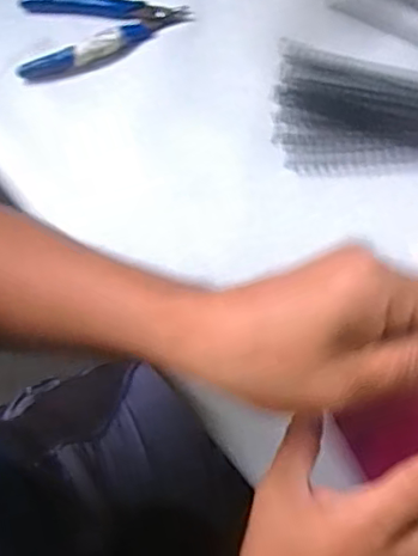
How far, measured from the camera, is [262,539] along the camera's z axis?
0.970ft

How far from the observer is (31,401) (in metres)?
0.518

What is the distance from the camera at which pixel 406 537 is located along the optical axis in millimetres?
265

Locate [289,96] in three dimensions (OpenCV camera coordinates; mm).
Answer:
(55, -124, 455)

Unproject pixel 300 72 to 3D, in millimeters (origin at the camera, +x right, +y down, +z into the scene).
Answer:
(62, -140, 456)

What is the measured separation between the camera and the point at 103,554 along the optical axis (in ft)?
1.498

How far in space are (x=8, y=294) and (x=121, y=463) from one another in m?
0.239

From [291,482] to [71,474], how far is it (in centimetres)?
23.5

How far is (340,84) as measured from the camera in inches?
17.88

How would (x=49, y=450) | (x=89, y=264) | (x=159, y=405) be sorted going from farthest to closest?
1. (x=159, y=405)
2. (x=49, y=450)
3. (x=89, y=264)

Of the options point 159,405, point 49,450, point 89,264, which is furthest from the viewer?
point 159,405

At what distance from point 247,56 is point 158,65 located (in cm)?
6.3

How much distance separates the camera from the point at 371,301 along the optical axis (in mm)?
243

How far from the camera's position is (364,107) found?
0.448 metres

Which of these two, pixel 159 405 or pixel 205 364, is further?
pixel 159 405

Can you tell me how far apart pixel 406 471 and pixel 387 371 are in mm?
46

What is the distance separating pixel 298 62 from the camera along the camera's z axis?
45.7 cm

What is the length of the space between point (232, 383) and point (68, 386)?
304 millimetres

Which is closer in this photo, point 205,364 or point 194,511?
point 205,364

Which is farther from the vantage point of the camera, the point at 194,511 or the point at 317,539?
the point at 194,511

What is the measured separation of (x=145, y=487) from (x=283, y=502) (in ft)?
0.756

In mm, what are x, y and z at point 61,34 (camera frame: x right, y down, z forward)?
(-105, -175, 487)

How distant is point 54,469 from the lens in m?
0.482
